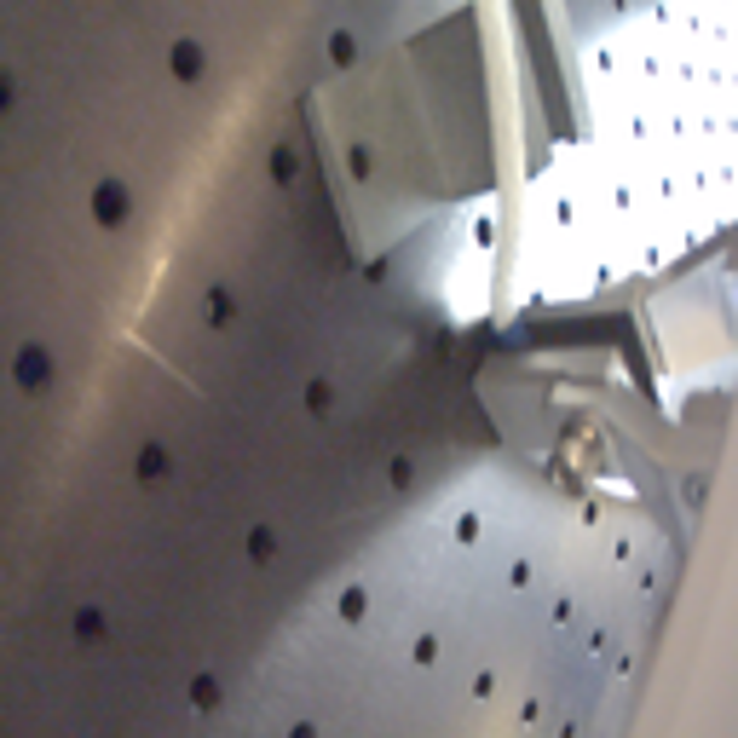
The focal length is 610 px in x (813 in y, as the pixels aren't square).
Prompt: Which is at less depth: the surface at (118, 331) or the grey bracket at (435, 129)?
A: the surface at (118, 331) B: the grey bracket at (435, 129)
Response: A

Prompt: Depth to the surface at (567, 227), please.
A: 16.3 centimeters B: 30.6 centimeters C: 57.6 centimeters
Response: A

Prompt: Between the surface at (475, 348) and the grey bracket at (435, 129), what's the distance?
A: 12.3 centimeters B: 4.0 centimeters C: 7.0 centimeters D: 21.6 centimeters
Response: B

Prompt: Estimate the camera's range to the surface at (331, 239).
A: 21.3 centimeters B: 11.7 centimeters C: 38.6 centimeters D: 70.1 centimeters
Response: B

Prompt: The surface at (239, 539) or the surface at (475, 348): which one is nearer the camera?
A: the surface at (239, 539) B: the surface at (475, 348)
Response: A

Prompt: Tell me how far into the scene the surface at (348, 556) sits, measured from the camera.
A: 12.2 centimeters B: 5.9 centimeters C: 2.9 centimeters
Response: A

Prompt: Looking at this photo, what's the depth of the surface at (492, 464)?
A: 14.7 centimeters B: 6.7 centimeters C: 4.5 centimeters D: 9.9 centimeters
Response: A

